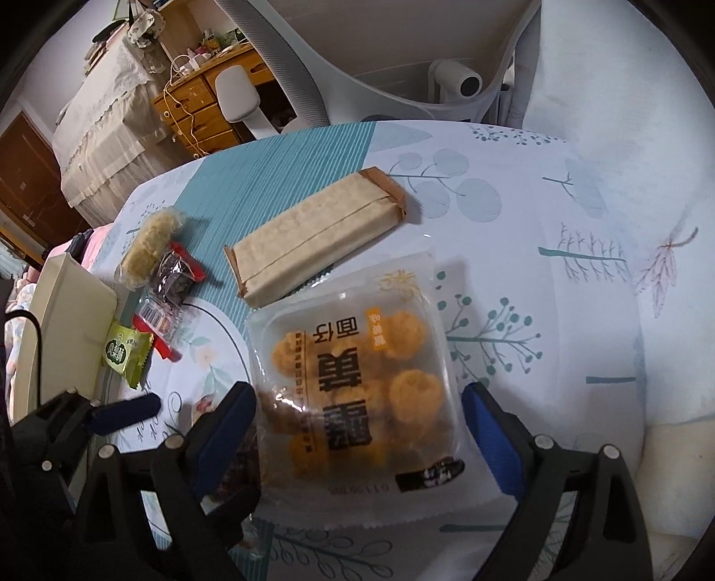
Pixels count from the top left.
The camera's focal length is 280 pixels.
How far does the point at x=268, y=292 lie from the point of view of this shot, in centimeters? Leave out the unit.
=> 16.0
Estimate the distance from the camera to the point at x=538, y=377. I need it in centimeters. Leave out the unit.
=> 11.9
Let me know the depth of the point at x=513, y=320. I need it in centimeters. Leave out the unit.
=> 13.4
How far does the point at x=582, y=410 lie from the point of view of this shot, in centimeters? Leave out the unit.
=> 10.5
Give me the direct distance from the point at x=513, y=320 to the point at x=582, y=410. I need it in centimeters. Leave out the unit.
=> 6.8
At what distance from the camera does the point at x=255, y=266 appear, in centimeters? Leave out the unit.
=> 16.4
